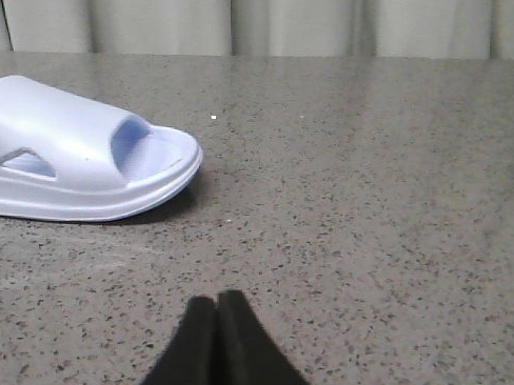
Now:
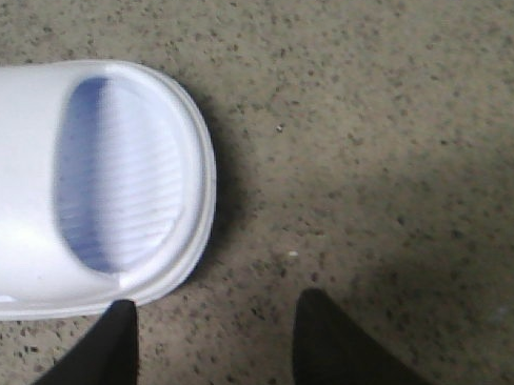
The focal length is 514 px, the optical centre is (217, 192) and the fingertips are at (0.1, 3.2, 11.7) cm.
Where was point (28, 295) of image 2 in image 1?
[71, 172]
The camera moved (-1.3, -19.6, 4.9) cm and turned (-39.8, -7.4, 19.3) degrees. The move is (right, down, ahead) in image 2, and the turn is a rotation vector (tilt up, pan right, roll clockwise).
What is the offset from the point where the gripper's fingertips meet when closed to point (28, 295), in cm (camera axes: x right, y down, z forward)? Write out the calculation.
Same point in image 1: (71, 172)
Lens distortion: small
Corrected for the turn = (71, 172) rotated by (39.8, 7.4, -19.3) degrees = (41, -192)
Parallax in y = -192 - 295 = -487 px
Pixels from centre = -192 - 192 = -384 px
Depth = (focal length * move down - pixels from centre * move ahead) / parallax = (514 * (-19.6) - (-384) * 4.9) / (-487) = (-10074.4 - (-1881.6)) / (-487) = -8192.8 / (-487) = 16.8 cm
Right of the camera = (x - centre x) * depth / focal length = (28 - 217) * 16.8 / 514 = -6.2 cm
Down from the camera = (y - centre y) * depth / focal length = (295 - 192) * 16.8 / 514 = 3.4 cm
Offset = (right, down, depth) - fingertips = (-6.2, 3.4, 16.8) - (0.1, 3.2, 11.7) = (-6.3, 0.2, 5.1) cm
Between the fingers? no
